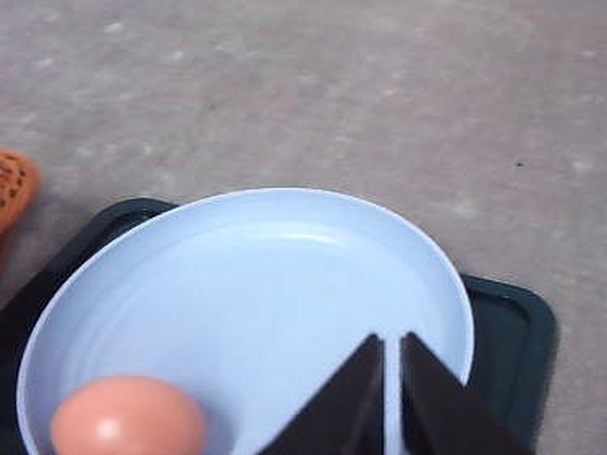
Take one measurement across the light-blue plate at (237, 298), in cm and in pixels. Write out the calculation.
Physical size: about 19.7 cm
Edge pixels: (17, 404), (468, 305)
Apparent size = sqrt((468 - 17)^2 + (404 - 305)^2) = 462 px
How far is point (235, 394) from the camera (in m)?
0.34
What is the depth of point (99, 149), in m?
0.50
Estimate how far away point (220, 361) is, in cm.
35.0
